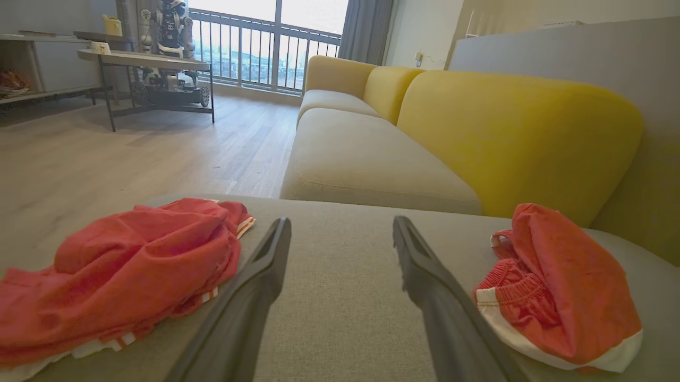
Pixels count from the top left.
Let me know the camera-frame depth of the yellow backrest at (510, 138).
0.724 metres, roughly.
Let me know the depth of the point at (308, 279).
0.292 metres, roughly.
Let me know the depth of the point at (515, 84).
0.773 metres, roughly.
